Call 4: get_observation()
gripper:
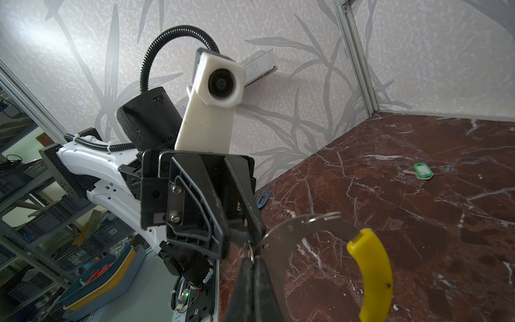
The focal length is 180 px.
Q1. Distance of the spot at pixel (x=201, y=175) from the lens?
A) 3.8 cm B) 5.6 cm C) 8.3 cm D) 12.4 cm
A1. D)

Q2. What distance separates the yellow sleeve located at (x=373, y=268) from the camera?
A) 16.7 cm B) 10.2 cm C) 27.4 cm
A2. B)

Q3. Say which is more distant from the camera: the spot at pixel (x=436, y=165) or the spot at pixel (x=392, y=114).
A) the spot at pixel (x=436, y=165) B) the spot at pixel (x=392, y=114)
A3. B)

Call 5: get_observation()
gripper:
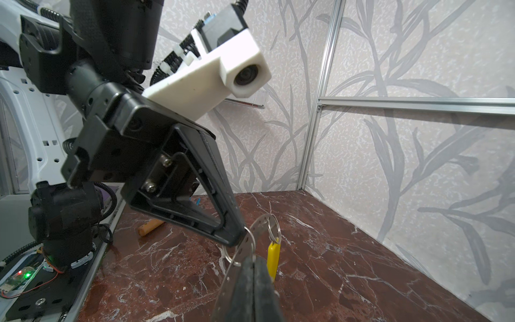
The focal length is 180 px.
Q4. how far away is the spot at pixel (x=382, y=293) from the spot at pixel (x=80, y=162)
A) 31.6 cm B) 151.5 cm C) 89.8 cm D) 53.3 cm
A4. D)

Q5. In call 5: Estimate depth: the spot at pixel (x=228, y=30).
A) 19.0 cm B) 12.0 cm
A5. B)

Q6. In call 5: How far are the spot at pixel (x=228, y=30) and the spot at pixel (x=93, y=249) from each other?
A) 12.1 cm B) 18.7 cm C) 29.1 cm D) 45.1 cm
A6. D)

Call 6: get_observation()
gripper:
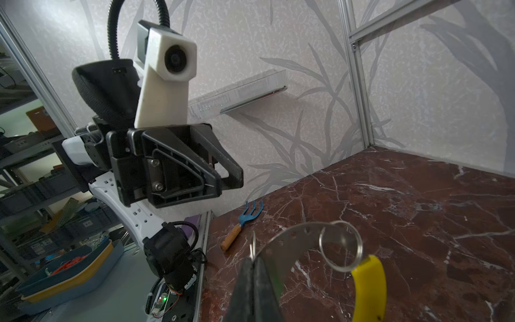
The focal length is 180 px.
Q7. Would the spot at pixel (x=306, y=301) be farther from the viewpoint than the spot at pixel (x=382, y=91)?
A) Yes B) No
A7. B)

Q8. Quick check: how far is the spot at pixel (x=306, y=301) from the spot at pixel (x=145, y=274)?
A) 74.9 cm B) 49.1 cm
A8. B)

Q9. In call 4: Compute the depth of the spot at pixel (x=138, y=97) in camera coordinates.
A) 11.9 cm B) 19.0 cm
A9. B)

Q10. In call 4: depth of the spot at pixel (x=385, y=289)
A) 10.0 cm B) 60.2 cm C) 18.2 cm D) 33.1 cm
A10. A)

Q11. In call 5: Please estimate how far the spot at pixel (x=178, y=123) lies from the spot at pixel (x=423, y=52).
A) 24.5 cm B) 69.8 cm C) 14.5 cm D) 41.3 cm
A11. B)

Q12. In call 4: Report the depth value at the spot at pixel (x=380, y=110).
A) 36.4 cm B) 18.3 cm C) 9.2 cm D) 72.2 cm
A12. D)

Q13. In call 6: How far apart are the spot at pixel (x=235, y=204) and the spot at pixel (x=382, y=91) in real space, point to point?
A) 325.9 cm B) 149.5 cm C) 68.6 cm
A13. C)

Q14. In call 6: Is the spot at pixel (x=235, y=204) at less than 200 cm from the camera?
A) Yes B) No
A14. A)

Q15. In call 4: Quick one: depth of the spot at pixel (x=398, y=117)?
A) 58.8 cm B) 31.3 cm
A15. A)

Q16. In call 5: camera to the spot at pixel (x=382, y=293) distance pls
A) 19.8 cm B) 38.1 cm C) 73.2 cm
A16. B)

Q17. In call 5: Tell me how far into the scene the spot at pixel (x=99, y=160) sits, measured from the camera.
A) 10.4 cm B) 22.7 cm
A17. A)

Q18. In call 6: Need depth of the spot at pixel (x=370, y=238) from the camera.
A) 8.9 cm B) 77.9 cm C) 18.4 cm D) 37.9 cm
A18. D)

